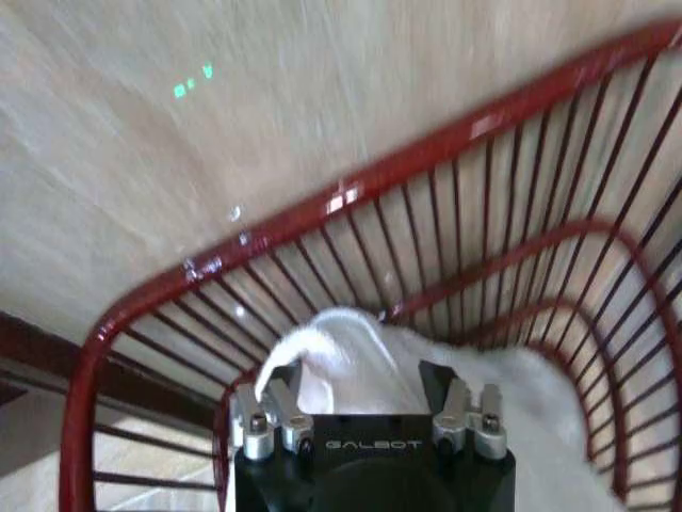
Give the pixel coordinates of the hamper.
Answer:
(352, 197)

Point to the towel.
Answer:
(352, 341)

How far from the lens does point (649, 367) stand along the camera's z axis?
0.351 m
